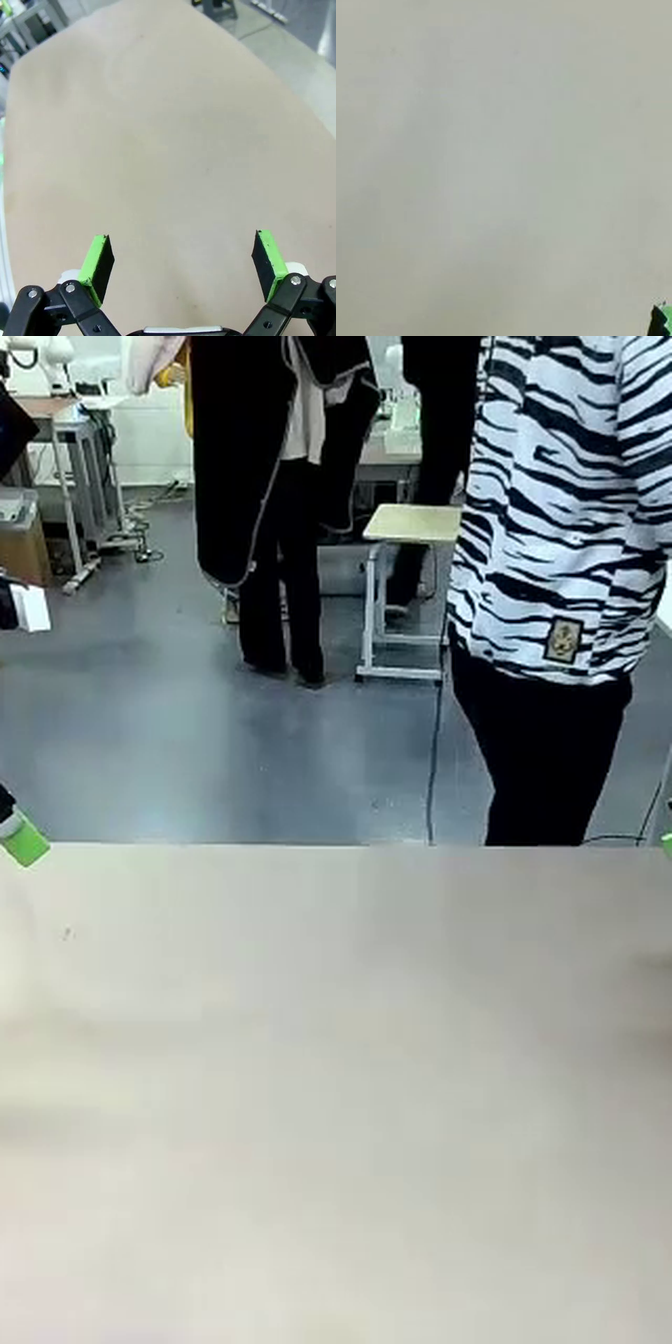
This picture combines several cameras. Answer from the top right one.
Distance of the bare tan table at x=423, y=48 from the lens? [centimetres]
37.8
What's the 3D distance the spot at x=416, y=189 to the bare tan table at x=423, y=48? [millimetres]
97
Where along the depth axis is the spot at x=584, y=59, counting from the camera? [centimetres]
40.9
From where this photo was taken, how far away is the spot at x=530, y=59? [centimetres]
39.8
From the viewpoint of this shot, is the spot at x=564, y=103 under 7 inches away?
nope
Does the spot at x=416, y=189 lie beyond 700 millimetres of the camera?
nope
